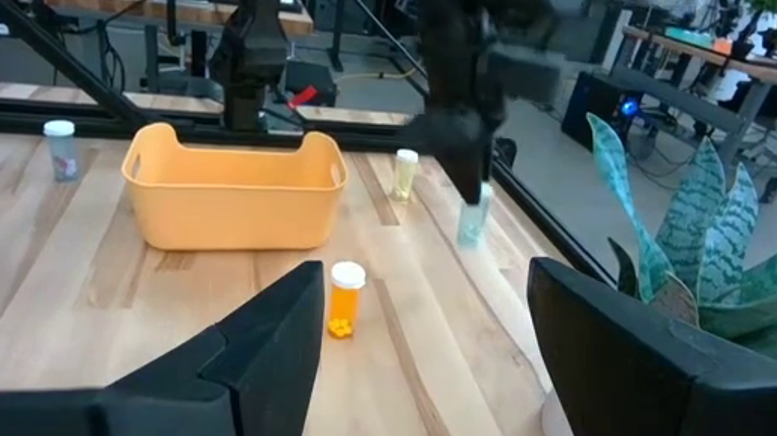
Input: Estimate the straight-line distance from the gripper tips to the orange bottle at column 349, row 277. Use millimeters.
Output: The orange bottle at column 349, row 277 lies roughly 272 mm from the fingertips.
